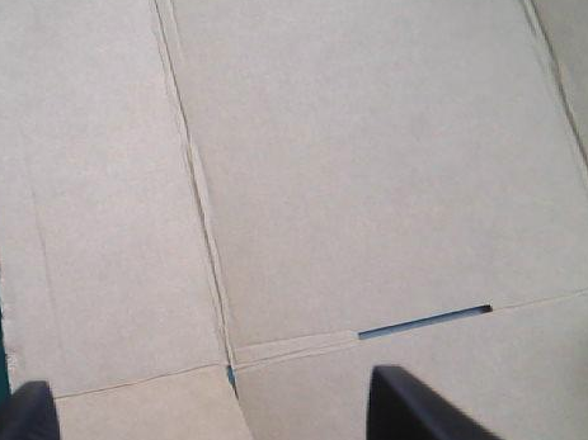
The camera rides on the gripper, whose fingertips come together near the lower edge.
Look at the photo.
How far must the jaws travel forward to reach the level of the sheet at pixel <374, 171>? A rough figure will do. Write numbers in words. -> twenty centimetres
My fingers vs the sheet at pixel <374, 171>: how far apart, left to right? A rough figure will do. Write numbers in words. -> right eight centimetres
